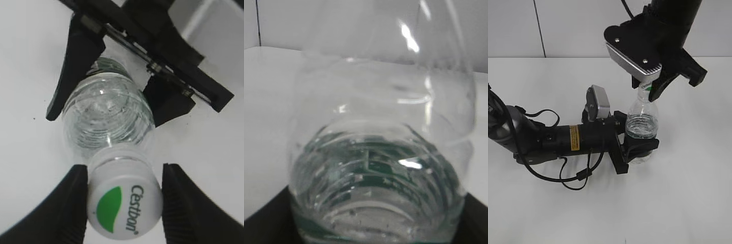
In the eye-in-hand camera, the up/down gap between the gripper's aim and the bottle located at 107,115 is 0.7 cm up.
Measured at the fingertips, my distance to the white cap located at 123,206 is 0.9 cm.
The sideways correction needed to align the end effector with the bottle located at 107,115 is 1.0 cm to the left.
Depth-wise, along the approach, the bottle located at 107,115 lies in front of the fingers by 6.4 cm.
